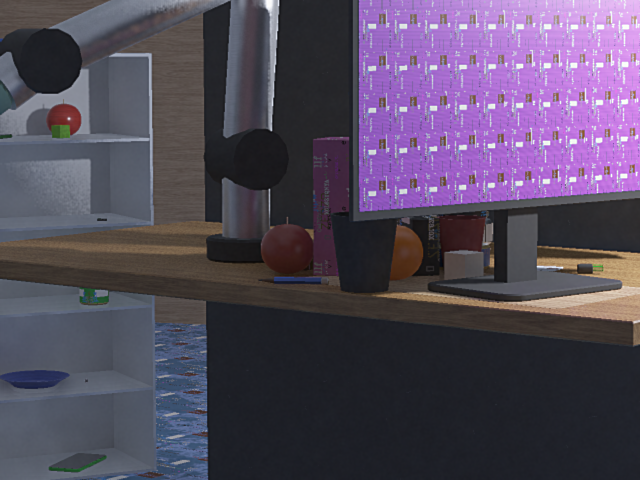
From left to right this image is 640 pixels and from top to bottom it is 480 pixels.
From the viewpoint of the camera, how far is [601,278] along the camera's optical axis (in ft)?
8.422

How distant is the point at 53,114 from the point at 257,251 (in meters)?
1.597

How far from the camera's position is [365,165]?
233.7cm

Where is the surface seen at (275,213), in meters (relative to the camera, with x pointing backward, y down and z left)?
(-3.465, -0.047, 0.080)

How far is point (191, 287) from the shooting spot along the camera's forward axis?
2673 millimetres

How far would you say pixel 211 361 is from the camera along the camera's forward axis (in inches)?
141.39

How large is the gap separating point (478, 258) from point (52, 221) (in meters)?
1.870

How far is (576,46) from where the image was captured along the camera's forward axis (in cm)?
255.6

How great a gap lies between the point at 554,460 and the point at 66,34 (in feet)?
3.530

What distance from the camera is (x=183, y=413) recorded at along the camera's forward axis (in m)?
5.031

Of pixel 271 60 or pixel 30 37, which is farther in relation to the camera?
pixel 271 60

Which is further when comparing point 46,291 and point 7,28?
point 7,28

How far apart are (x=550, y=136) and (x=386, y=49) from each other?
0.309m

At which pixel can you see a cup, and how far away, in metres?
(363, 252), 2.493 metres

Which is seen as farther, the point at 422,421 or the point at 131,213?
the point at 131,213

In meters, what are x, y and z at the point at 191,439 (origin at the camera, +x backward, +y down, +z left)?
(-4.702, 0.485, 0.312)

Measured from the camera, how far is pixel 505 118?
8.144 feet

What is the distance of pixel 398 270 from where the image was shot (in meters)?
2.606
